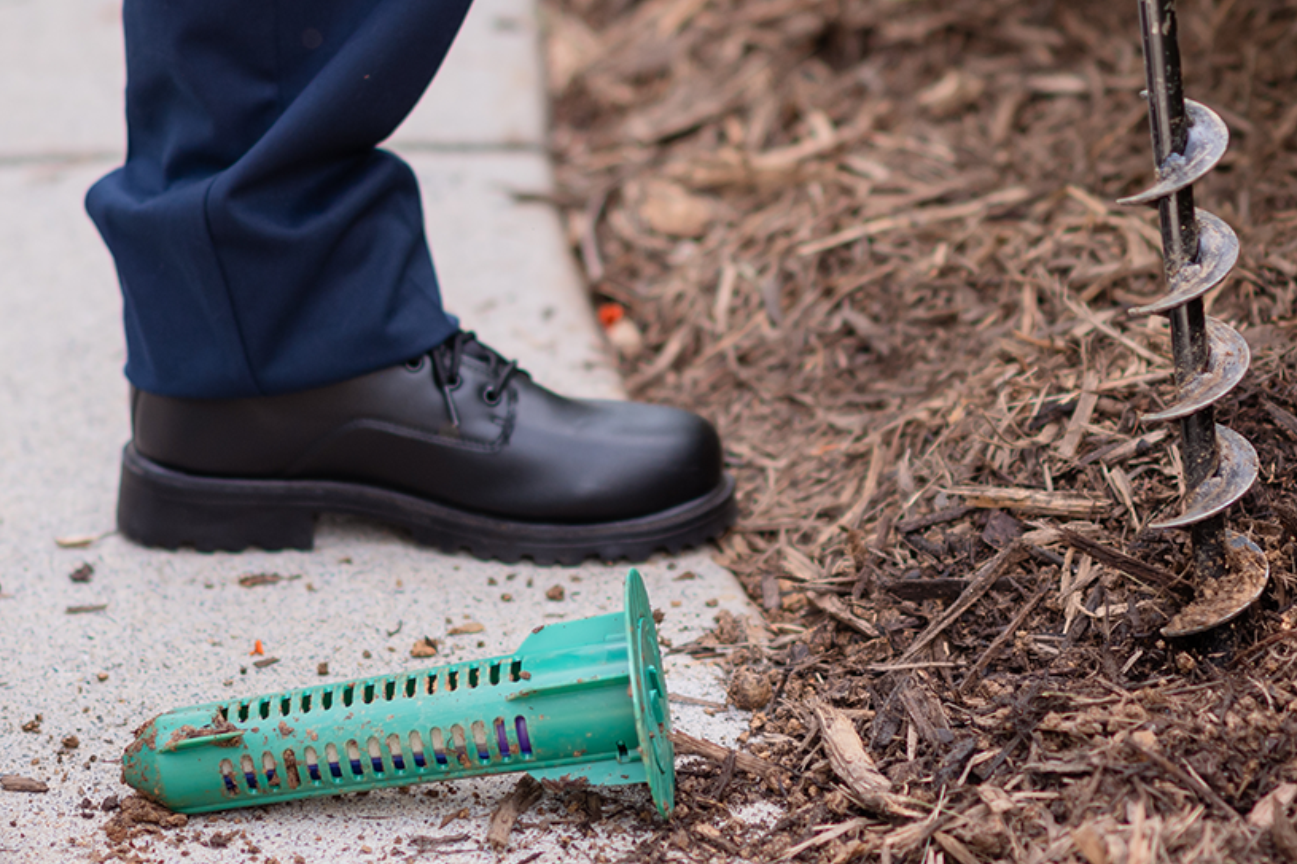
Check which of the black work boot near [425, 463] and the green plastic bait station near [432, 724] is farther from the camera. the black work boot
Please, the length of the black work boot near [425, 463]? 0.31 m
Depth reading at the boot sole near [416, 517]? 1.53 m
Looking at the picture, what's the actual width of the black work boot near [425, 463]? 0.10 m
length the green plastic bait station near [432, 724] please 0.24 m
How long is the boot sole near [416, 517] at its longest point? 0.32 m
